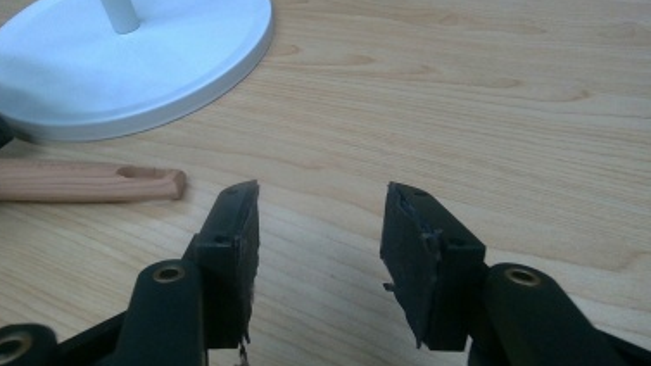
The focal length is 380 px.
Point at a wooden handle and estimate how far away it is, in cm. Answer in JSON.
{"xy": [26, 180], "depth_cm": 17.7}
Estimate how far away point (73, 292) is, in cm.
16.0
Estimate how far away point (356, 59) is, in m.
0.238
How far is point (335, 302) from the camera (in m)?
0.147
